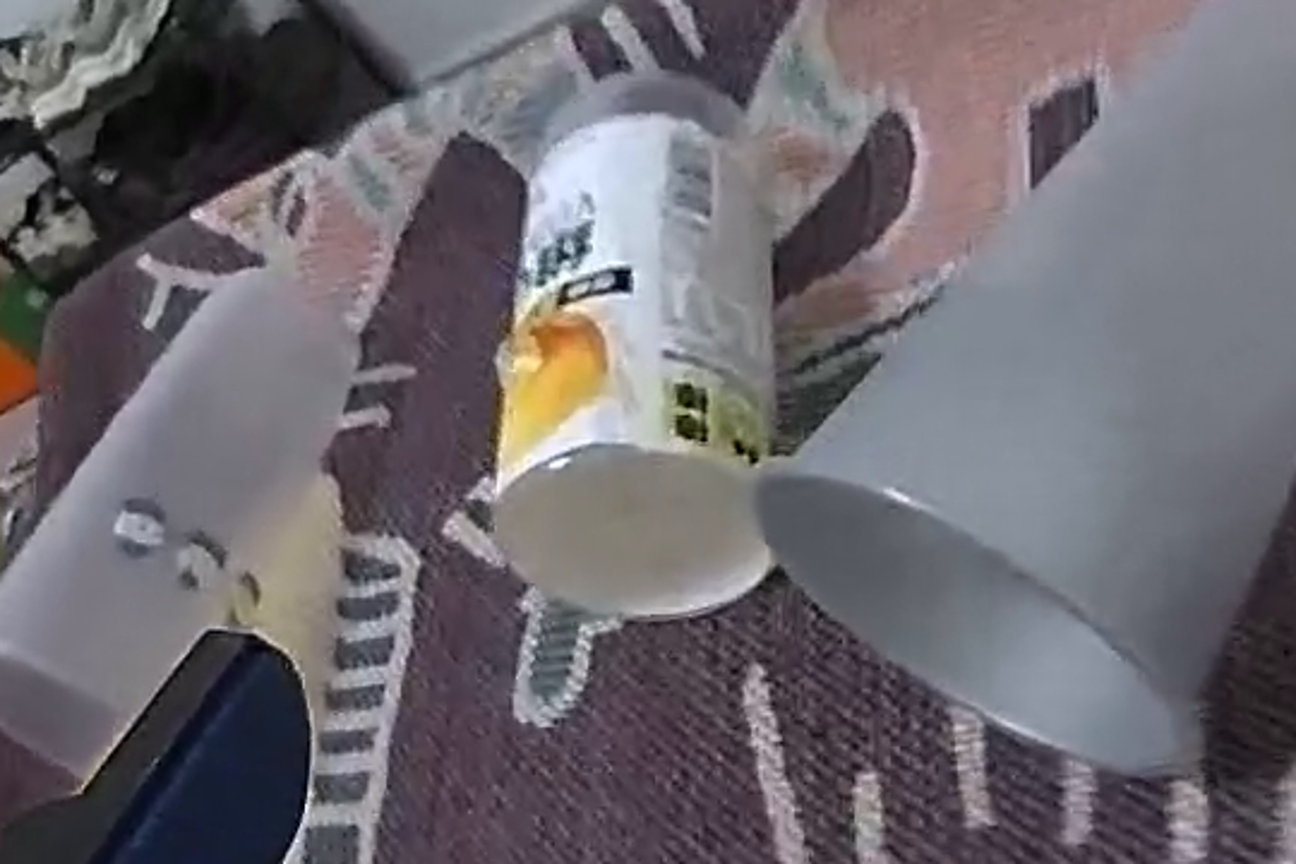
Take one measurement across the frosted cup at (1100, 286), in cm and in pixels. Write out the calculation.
Real size ≈ 14.2 cm
Edges: (950, 696), (1202, 9)
Size in the image = sqrt((1202 - 950)^2 + (696 - 9)^2) = 732 px
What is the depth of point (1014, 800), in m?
0.26
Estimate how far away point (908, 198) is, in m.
0.38
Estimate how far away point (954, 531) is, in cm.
20.5
